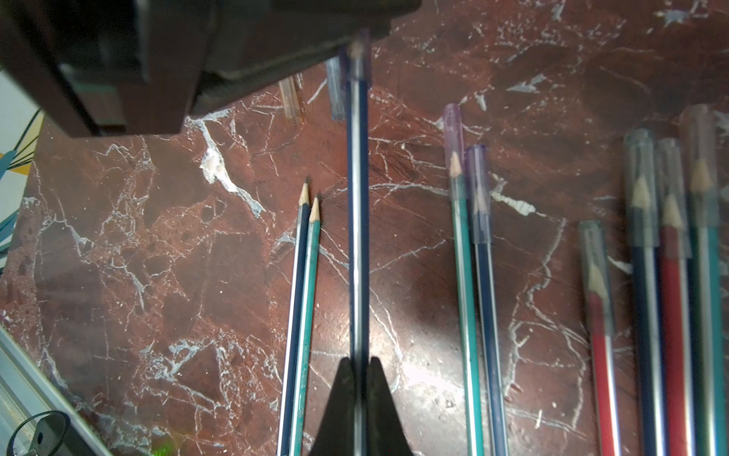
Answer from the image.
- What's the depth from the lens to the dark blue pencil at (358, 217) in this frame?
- about 3.4 in
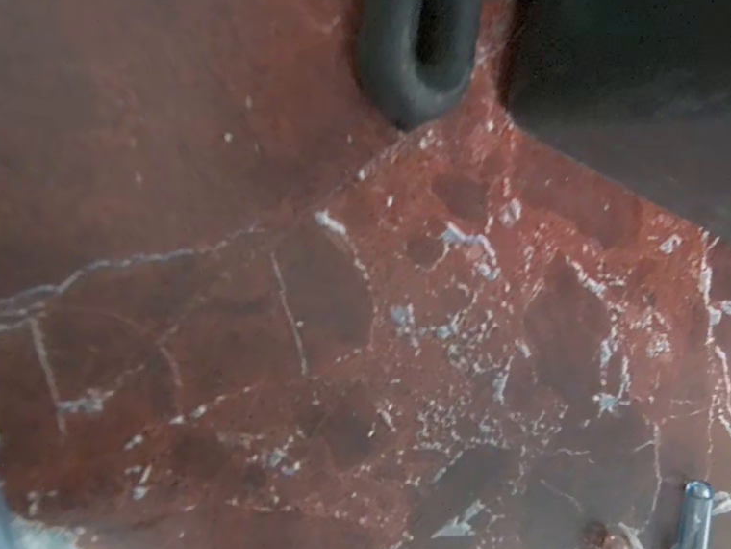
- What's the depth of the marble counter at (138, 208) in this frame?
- about 4.5 in
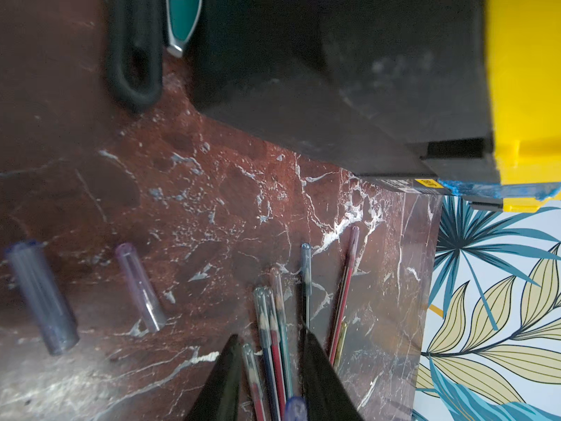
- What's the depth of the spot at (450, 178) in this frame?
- about 5.8 in
